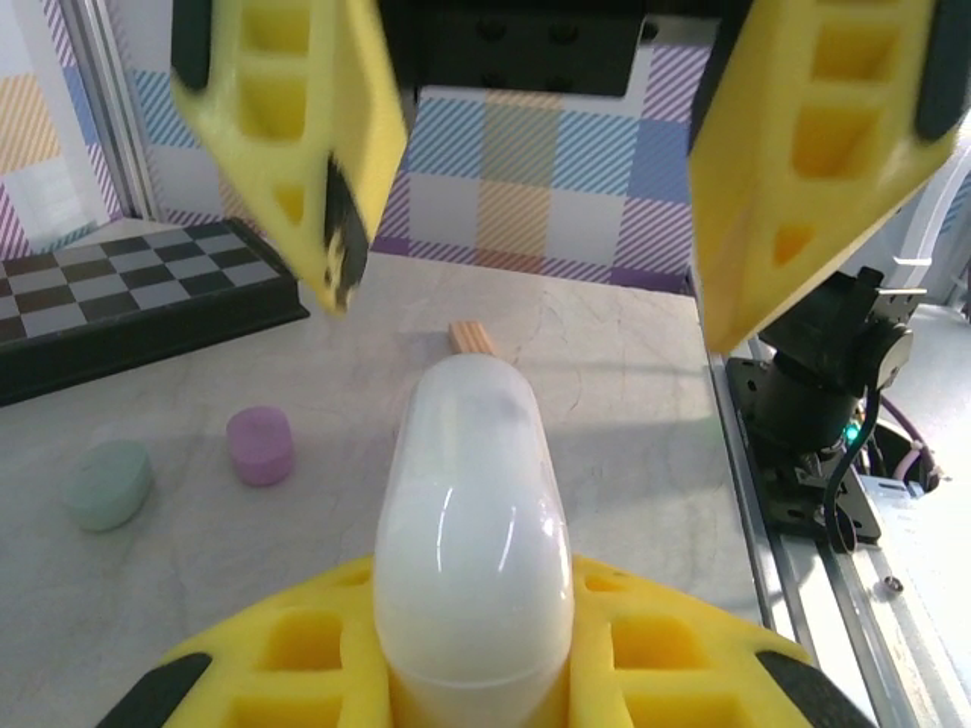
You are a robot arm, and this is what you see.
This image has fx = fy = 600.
Query: Looking at the picture, what's the actual width of the lilac puck located at (260, 445)? (in m) Use a full sentence.
Result: Side to side, the width of the lilac puck located at (260, 445) is about 0.039 metres.
Query: Which is closer: the case, the lilac puck located at (260, 445)? Use a full sentence.
Result: Comparing the case and the lilac puck located at (260, 445), the smaller distance from the camera belongs to the case.
Query: Tell me how far it is between the case located at (474, 531) and the mint puck located at (108, 484). (in m) Use a full sentence.
Result: The estimated distance from the mint puck located at (108, 484) to the case is 0.369 metres.
